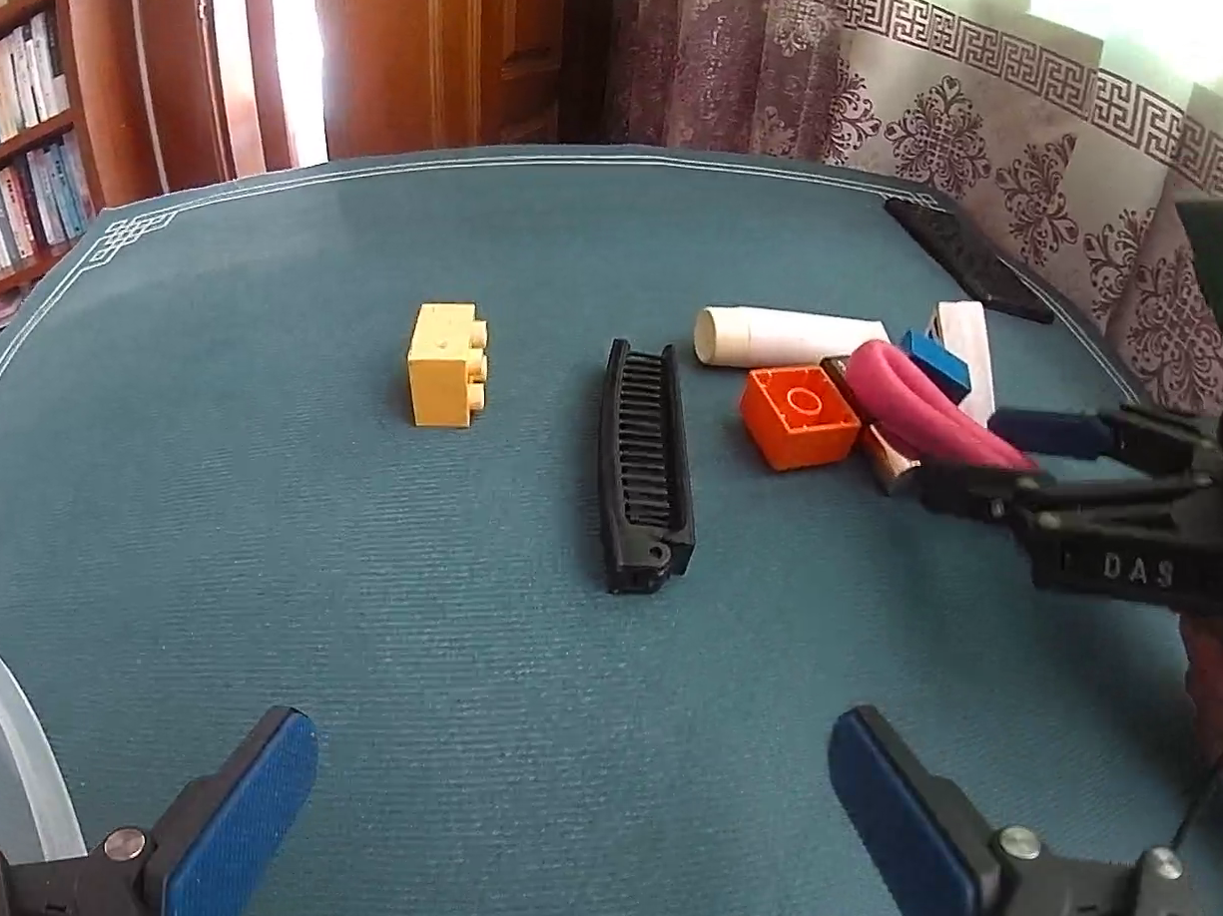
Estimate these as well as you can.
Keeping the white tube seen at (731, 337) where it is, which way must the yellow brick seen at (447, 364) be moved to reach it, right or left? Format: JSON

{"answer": "right"}

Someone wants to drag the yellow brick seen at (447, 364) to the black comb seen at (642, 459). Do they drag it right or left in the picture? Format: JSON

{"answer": "right"}

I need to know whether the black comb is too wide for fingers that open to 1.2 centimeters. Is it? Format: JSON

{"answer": true}

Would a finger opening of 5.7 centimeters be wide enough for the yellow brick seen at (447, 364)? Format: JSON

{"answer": true}

